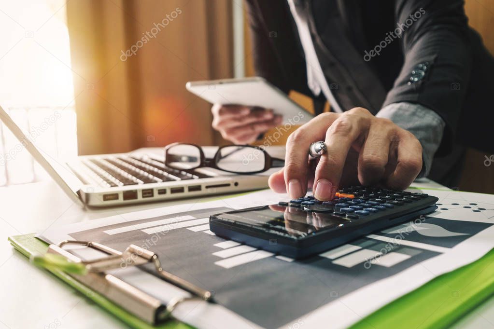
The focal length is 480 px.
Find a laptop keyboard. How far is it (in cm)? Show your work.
Position in the image: (134, 171)
Edges: (85, 167), (209, 176)
Size in pixels = sqrt((209 - 85)**2 + (176 - 167)**2) = 124 px
Real size ~ 14.0 cm
Depth = focal length * real size / size in pixels = 480 * 14.0 / 124 = 54.2 cm
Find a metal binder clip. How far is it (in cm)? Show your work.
Position in the image: (117, 285)
Edges: (35, 257), (211, 300)
Size in pixels = sqrt((211 - 35)**2 + (300 - 257)**2) = 181 px
Real size ~ 10.1 cm
Depth = focal length * real size / size in pixels = 480 * 10.1 / 181 = 26.8 cm
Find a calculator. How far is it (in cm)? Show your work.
Position in the image: (320, 219)
Edges: (215, 233), (434, 203)
Size in pixels = sqrt((434 - 215)**2 + (233 - 203)**2) = 221 px
Real size ~ 15.6 cm
Depth = focal length * real size / size in pixels = 480 * 15.6 / 221 = 33.9 cm
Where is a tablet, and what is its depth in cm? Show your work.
Position in the image: (250, 96)
Edges: (187, 82), (313, 115)
Size in pixels = sqrt((313 - 187)**2 + (115 - 82)**2) = 130 px
Real size ~ 17.8 cm
Depth = focal length * real size / size in pixels = 480 * 17.8 / 130 = 65.7 cm
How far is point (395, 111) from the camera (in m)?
0.524
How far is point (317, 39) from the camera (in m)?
0.747
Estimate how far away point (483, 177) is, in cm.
77.0
